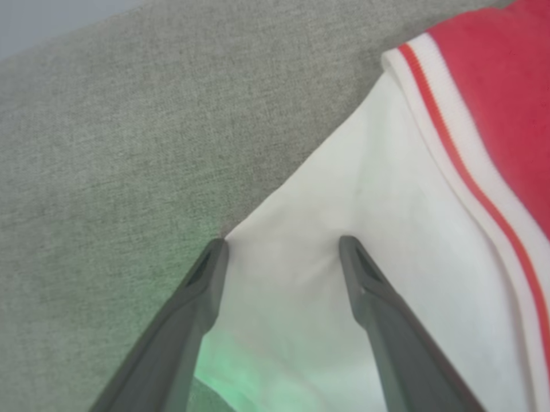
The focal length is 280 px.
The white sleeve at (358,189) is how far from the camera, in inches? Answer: 4.5 inches.
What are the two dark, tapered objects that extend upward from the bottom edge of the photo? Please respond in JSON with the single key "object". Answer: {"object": "gripper fingers"}
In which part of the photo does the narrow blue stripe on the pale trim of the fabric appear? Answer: The stripe is red-orange, not blue; right side.
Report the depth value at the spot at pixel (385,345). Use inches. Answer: 2.6 inches.
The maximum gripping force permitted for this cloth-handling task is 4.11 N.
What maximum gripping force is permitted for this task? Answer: 4.11 N
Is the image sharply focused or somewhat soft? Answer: Somewhat soft and slightly blurred.
